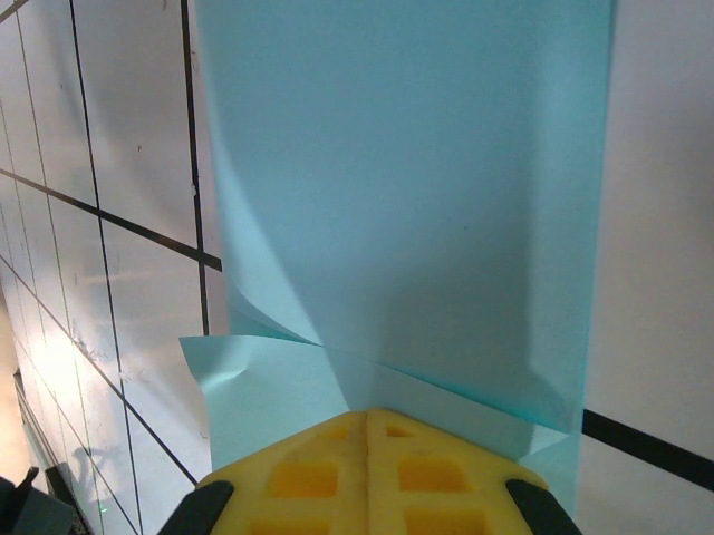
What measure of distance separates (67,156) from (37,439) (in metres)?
0.500

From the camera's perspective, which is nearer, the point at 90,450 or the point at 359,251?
the point at 359,251

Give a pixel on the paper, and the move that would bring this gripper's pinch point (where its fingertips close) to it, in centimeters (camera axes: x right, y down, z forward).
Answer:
[413, 190], offset (0.8, -4.8, -1.8)

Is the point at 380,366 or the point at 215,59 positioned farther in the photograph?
the point at 215,59

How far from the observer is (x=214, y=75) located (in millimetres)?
111

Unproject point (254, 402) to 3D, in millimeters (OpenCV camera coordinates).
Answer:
(-28, 37, 123)

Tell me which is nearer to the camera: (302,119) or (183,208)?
(302,119)

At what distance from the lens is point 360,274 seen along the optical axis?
0.088 m

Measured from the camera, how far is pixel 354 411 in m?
0.089

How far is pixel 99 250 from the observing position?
212mm

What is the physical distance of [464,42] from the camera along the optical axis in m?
0.064

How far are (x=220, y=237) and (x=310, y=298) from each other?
1.59 inches

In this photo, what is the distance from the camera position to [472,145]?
0.215 ft

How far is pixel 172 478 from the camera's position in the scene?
0.200 meters

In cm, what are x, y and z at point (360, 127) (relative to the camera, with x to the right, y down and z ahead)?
(0.1, -2.6, 8.0)

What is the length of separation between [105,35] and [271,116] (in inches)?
4.26

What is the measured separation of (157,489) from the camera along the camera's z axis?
0.720 feet
